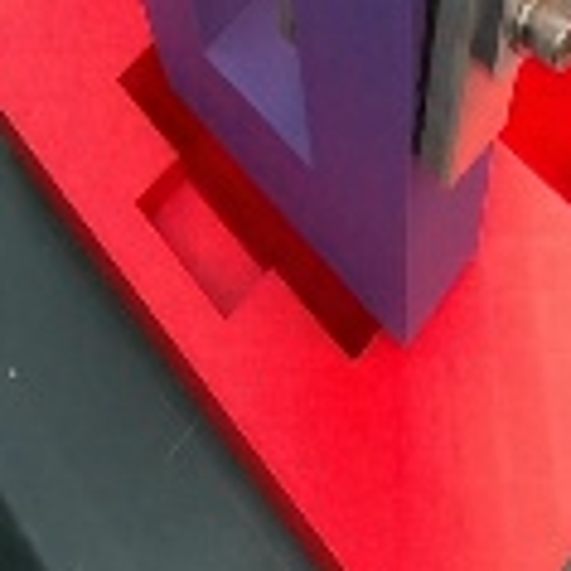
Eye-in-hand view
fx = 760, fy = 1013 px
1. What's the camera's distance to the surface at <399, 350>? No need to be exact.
Approx. 20 cm
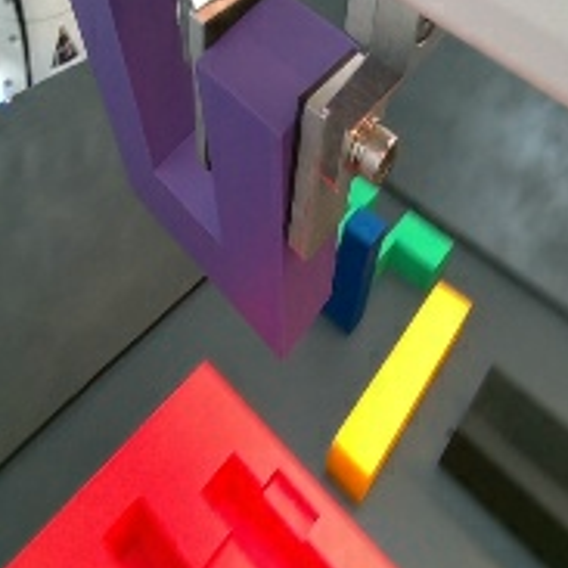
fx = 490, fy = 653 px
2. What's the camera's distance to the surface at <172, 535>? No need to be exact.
Approx. 34 cm
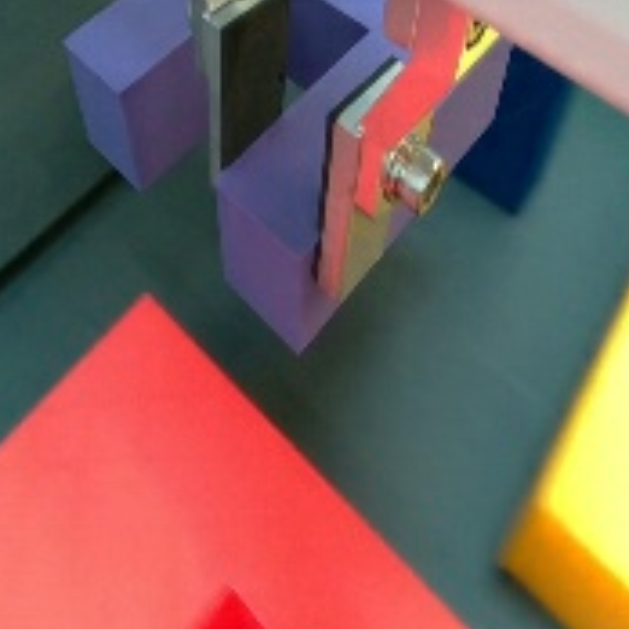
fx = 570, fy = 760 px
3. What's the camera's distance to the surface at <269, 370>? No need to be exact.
Approx. 22 cm
